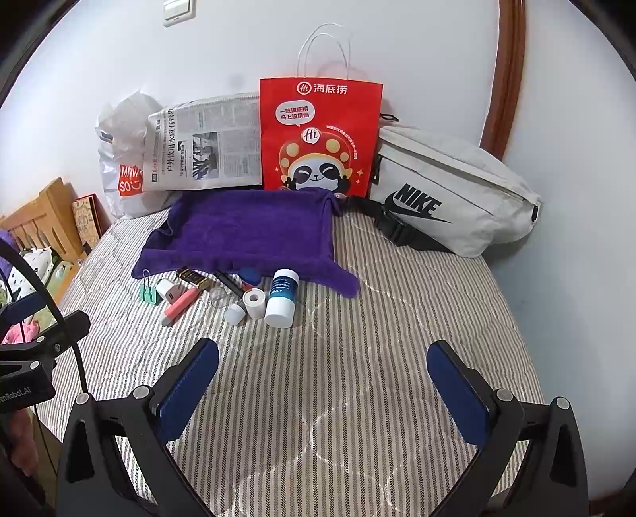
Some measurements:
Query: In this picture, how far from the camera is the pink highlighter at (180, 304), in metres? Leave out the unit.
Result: 0.302
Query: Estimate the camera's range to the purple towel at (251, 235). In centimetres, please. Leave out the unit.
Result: 42.8
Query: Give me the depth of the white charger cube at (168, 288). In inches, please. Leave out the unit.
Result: 12.0
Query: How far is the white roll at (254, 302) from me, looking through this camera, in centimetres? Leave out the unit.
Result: 29.7
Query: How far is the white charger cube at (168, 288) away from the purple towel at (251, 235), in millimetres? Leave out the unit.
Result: 181
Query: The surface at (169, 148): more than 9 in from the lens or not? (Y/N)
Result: Y.
